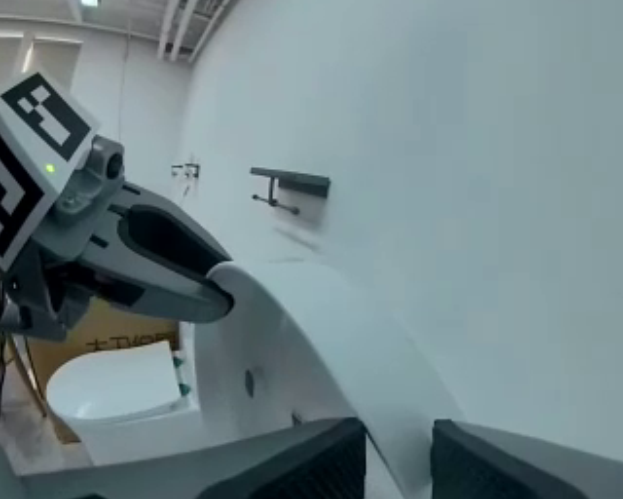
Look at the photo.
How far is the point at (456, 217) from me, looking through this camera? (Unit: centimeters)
Estimated at 40.1cm.
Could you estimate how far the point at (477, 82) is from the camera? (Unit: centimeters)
About 37.6cm.
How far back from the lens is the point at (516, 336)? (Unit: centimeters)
Close to 30.3cm.
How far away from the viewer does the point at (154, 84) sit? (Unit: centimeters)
Around 384.5cm.
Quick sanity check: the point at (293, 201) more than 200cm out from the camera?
No
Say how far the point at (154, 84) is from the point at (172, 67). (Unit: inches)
Straight line: 13.1in.
